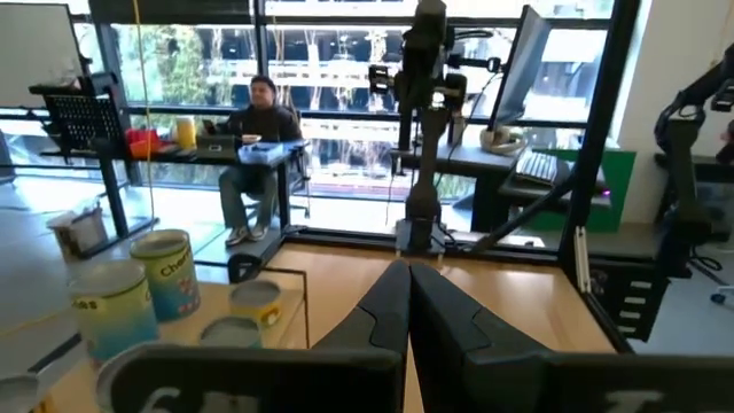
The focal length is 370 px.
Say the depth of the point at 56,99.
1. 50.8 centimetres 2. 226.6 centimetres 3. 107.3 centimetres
2. 226.6 centimetres
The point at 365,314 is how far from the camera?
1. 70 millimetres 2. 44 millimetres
1. 70 millimetres
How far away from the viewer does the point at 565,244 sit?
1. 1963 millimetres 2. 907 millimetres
2. 907 millimetres
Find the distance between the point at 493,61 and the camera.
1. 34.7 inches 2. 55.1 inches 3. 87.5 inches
2. 55.1 inches
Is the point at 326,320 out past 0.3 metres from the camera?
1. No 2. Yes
2. Yes
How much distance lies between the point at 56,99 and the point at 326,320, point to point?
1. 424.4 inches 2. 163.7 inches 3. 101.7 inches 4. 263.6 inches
3. 101.7 inches
